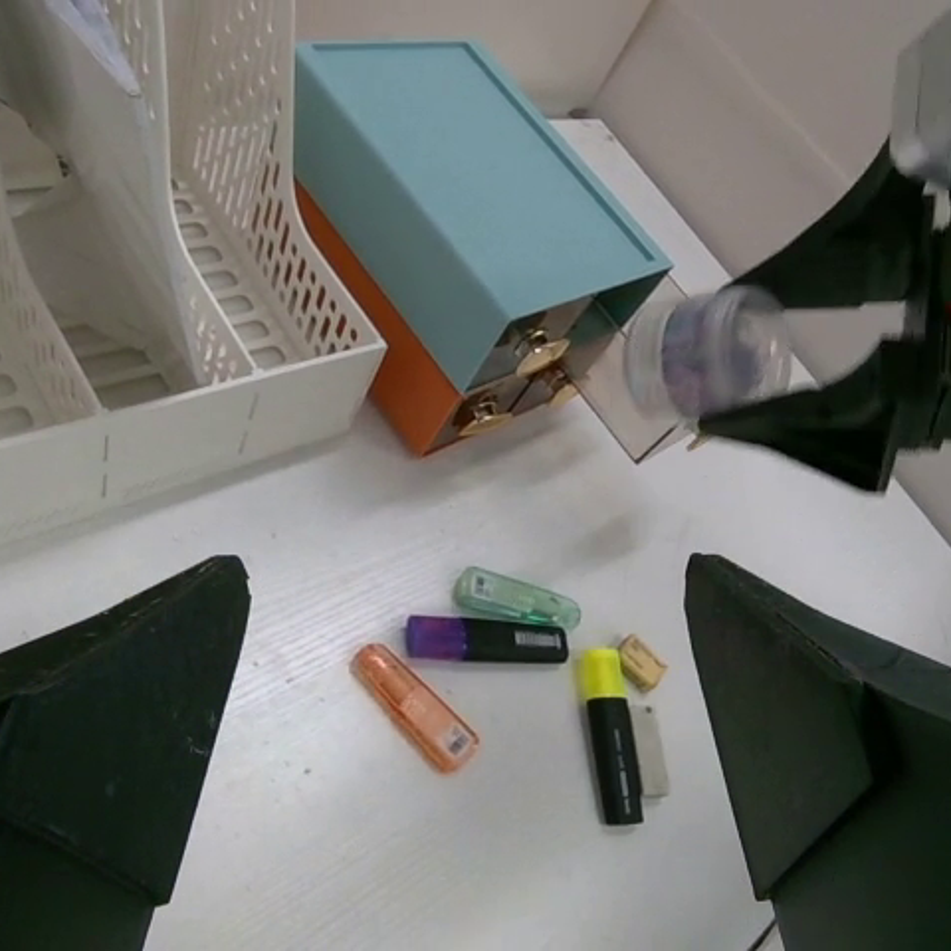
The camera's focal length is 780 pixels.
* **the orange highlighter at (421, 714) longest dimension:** 3 inches
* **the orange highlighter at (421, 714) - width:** 1 inch
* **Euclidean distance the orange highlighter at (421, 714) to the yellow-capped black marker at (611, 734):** 5 inches
